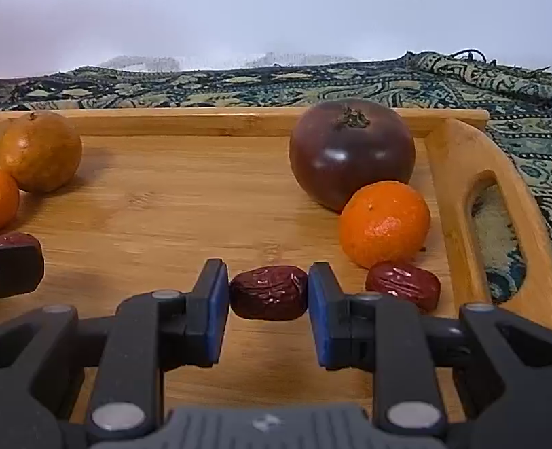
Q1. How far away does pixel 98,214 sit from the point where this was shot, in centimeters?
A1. Pixel 98,214 sits about 27 cm away.

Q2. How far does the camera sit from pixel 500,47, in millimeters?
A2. 516 mm, roughly.

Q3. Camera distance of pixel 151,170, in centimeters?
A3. Looks like 30 cm.

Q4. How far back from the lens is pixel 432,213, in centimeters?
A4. It's roughly 25 cm from the lens.

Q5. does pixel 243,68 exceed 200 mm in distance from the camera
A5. yes

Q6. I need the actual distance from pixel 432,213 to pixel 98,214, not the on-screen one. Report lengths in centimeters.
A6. Estimated: 18 cm.

